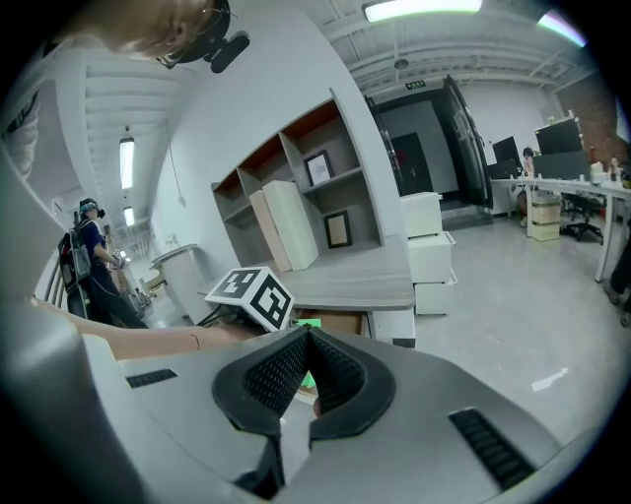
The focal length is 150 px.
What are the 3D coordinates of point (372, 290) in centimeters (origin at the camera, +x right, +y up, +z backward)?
(11.6, -7.6, -27.7)

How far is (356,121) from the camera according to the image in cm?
47.6

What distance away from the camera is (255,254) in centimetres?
99.5

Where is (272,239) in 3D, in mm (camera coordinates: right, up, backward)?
(-154, 48, -552)

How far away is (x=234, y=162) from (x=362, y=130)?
2.564 feet

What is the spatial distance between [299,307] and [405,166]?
13.559ft

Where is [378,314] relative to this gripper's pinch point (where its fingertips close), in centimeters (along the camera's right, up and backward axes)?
(16.8, -10.1, -23.0)

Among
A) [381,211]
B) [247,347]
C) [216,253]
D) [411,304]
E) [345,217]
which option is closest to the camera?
[247,347]

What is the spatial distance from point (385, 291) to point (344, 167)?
0.533m

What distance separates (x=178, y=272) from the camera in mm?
1061

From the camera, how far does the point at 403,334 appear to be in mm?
728

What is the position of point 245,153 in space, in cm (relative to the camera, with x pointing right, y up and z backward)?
(-39.8, 59.1, -74.5)

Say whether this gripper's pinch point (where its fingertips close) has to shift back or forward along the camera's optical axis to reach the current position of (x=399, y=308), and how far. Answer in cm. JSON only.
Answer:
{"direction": "forward", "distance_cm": 10.6}

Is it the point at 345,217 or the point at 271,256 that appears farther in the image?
the point at 271,256

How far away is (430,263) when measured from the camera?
769 millimetres

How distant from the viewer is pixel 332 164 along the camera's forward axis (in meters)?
0.588

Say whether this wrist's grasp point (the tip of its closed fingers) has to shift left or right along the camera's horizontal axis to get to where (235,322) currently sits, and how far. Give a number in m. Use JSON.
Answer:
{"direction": "left", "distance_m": 0.087}

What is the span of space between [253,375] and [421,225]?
3.624 feet

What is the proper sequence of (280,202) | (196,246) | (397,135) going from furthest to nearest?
1. (397,135)
2. (196,246)
3. (280,202)

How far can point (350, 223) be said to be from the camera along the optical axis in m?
0.646

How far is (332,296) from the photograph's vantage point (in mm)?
304

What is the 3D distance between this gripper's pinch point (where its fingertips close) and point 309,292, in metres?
0.252

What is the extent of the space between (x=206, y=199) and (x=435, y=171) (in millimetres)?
4299

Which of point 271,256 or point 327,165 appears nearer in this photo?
point 327,165

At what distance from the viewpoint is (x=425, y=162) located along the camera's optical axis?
2.717 metres

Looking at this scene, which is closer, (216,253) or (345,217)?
(345,217)

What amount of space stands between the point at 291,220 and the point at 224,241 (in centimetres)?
92.3
